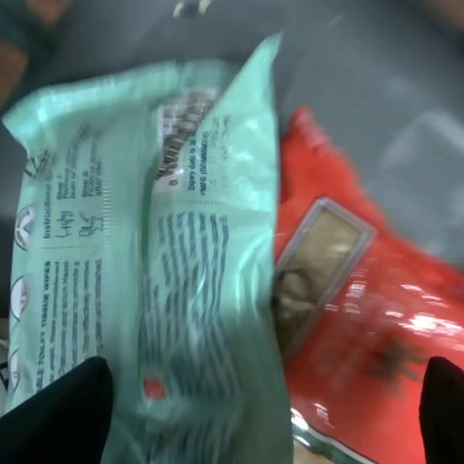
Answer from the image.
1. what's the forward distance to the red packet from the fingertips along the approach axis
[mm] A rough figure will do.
16
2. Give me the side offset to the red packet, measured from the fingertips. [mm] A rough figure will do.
right by 31
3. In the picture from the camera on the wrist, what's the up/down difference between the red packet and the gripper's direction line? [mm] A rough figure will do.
up by 8
